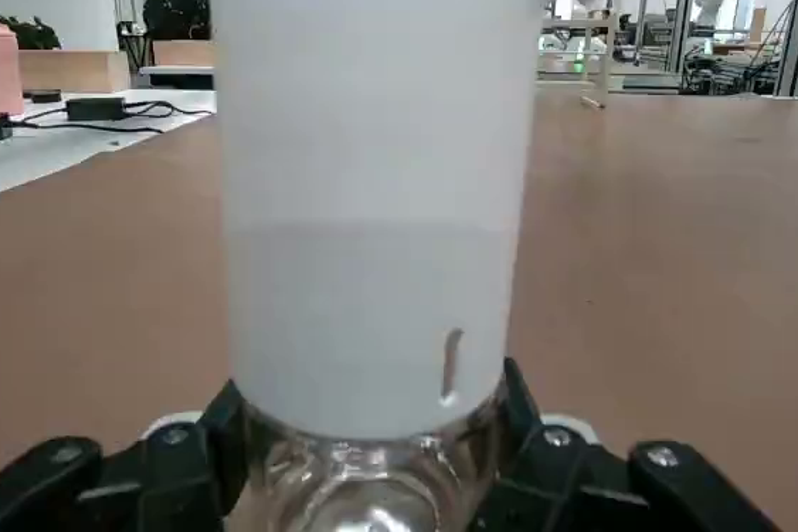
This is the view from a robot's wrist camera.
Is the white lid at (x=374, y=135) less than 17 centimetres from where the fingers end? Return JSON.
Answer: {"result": true}
